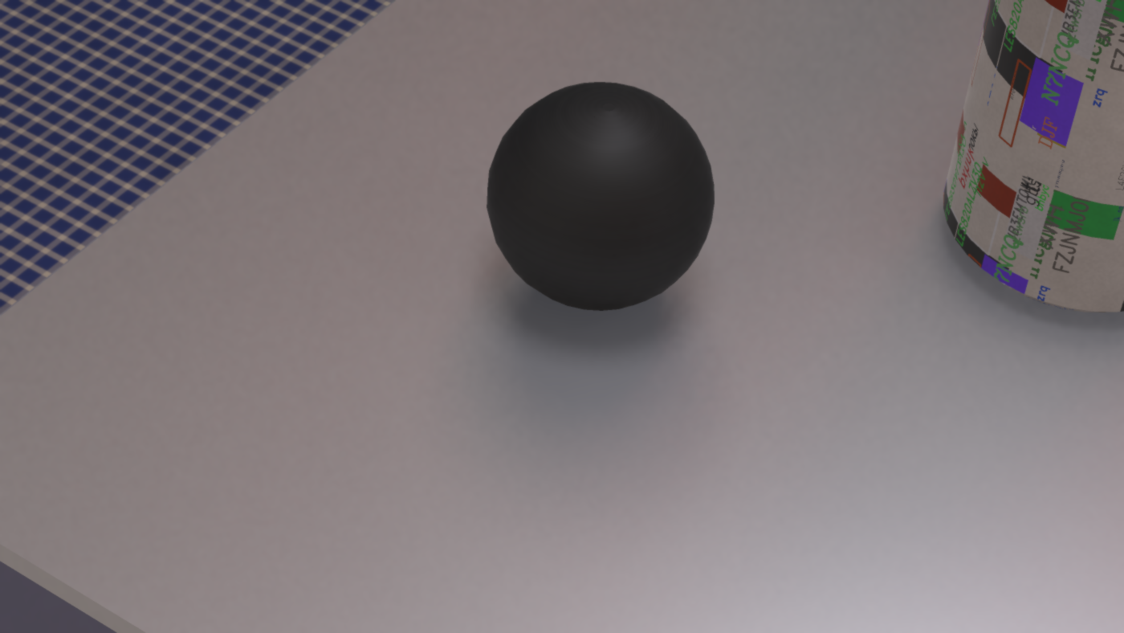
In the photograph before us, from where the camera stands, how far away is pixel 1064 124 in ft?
1.478

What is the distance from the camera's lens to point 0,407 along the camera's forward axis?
0.449 m

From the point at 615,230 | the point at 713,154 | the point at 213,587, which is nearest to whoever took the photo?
the point at 213,587

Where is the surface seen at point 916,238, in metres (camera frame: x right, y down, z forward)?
(0.079, -0.018, 0.502)

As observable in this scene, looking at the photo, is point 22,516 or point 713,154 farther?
point 713,154

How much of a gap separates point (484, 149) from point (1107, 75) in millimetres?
147

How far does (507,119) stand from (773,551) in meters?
0.139

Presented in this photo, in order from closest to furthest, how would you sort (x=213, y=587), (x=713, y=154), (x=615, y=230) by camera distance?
1. (x=213, y=587)
2. (x=615, y=230)
3. (x=713, y=154)

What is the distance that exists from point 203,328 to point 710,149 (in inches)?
5.03

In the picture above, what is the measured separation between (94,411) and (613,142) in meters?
0.117

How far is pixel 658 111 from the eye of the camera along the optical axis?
457 mm

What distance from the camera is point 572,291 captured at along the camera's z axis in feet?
1.504

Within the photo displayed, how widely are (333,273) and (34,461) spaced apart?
79mm

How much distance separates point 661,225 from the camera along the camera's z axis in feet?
1.477

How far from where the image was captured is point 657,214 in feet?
1.474

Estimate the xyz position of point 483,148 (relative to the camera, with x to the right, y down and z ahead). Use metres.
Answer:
(-0.018, -0.039, 0.516)

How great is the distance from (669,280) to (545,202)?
3.3 centimetres

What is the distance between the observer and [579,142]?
1.471 feet

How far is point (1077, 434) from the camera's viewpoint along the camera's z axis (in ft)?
1.515

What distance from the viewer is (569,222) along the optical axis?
1.469 feet

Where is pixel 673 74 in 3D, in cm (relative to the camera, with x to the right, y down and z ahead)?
(2.7, -5.8, 54.0)
